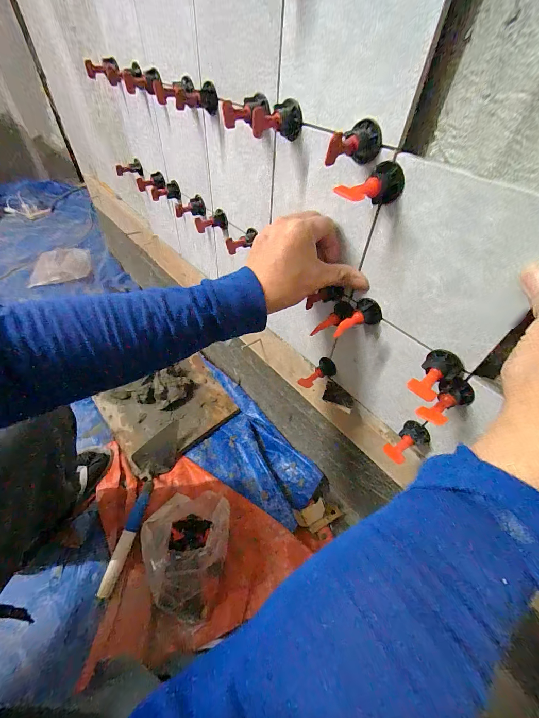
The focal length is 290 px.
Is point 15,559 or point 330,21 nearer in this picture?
point 330,21

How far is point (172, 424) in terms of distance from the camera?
0.794 m

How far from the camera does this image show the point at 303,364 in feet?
1.648

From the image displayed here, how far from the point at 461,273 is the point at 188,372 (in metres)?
0.788

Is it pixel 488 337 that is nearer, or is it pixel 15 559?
pixel 488 337

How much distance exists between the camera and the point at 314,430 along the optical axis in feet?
2.076

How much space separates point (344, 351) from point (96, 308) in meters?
0.310

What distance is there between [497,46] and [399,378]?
280 millimetres

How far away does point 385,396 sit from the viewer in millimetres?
388

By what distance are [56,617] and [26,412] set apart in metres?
0.564

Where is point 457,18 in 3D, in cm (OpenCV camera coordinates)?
(12.2, -22.1, 18.7)

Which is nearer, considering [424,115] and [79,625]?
[424,115]

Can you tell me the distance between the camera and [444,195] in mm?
227

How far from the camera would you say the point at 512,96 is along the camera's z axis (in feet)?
0.626

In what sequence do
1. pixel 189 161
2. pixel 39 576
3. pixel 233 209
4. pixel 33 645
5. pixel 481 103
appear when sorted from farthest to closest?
pixel 189 161, pixel 39 576, pixel 33 645, pixel 233 209, pixel 481 103

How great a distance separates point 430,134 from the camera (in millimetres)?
230

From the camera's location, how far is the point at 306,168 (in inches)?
12.42

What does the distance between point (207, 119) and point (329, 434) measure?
55.9cm

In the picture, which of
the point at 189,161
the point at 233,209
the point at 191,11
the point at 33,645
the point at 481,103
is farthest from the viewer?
the point at 189,161

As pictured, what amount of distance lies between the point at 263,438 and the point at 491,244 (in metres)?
0.667

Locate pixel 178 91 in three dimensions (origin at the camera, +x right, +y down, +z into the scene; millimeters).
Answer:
(-119, -349, 377)

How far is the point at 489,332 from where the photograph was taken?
0.825ft

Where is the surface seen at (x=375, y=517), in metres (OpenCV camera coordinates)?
(0.067, 0.099, 0.180)
